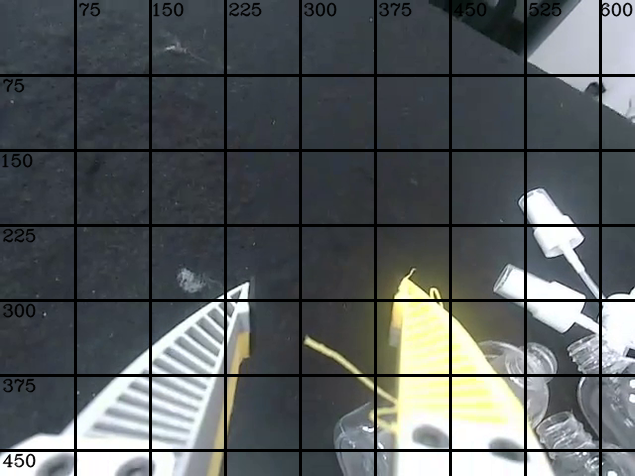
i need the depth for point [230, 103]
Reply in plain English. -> I'd estimate 27.0 cm.
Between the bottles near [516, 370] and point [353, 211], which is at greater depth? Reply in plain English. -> It would be point [353, 211].
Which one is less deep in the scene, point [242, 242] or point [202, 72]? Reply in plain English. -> Looks like point [242, 242].
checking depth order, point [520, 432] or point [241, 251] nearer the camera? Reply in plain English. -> Point [520, 432], it seems.
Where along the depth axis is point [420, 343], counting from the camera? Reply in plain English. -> 10.8 cm from the camera.
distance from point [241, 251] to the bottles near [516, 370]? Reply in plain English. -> approx 14.0 cm
